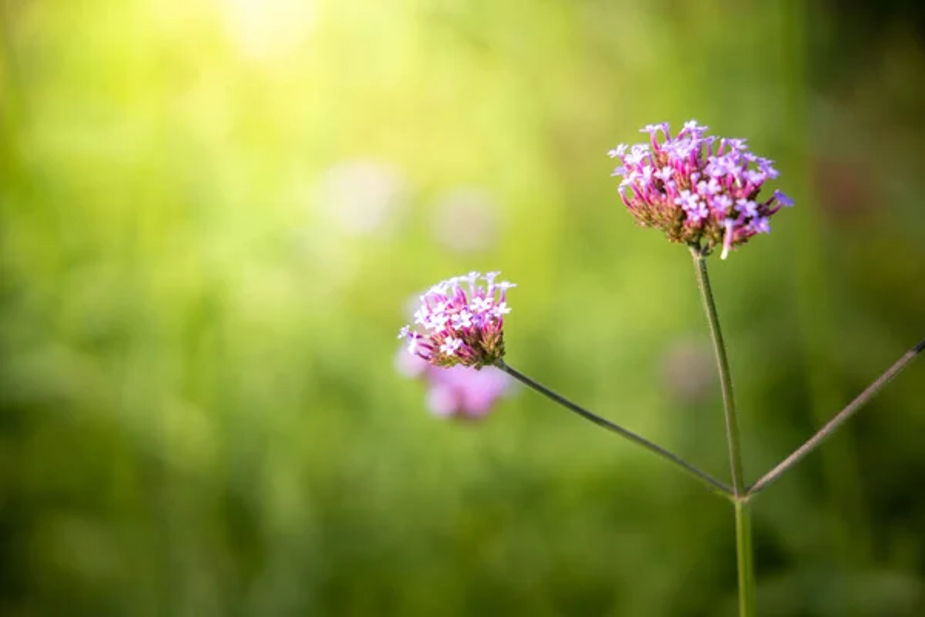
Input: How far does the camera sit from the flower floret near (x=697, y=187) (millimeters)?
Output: Roughly 240 mm.
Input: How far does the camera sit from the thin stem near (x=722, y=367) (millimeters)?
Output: Roughly 223 mm.
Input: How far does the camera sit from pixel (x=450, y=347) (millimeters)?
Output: Roughly 249 mm.
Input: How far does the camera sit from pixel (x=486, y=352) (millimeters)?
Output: Roughly 250 mm.
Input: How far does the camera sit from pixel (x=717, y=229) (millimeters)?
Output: Roughly 238 mm.
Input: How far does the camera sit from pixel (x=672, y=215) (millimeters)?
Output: Roughly 240 mm.
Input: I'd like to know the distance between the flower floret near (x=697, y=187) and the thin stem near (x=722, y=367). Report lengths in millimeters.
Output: ~34 mm
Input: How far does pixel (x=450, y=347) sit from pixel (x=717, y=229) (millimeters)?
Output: It's about 51 mm.
